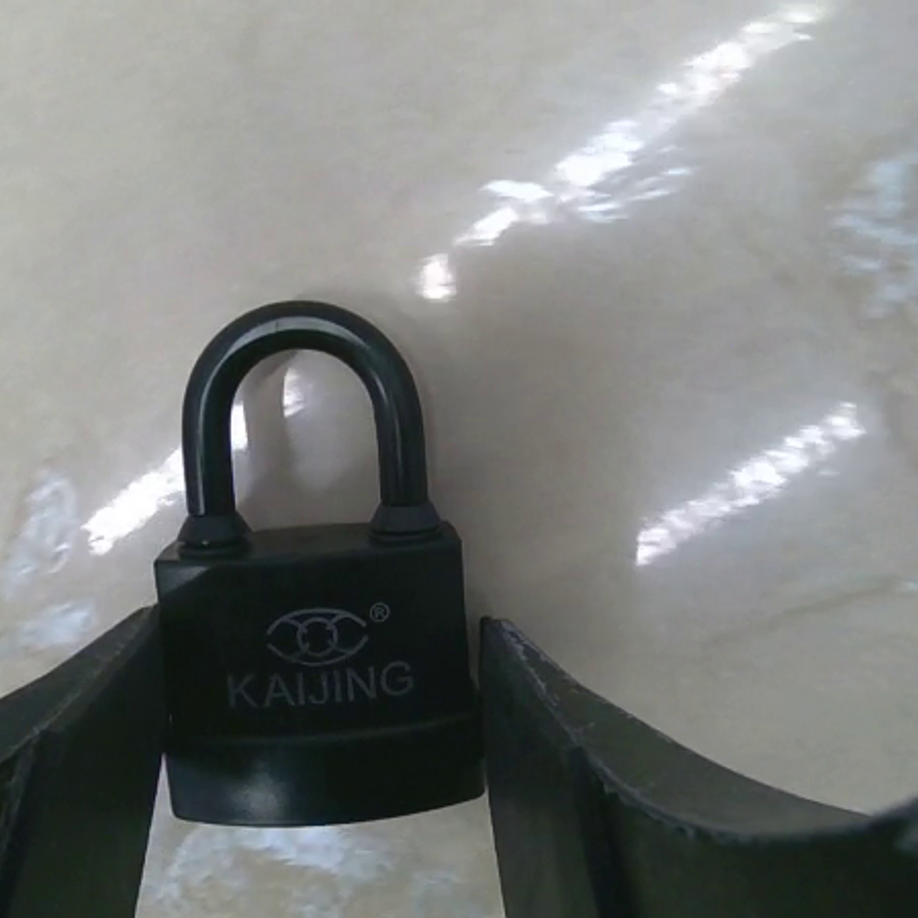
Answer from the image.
<question>What's your best estimate of how long the black padlock near (324, 700) is in inches? Digits only.</question>
<answer>3.5</answer>
<question>Find the distance between the black padlock near (324, 700) and the camera. Measure in inches. Digits only.</question>
<answer>5.3</answer>
<question>1 inch of clearance, enough for the black padlock near (324, 700)? Write 1 for yes and 0 for no.</question>
<answer>0</answer>
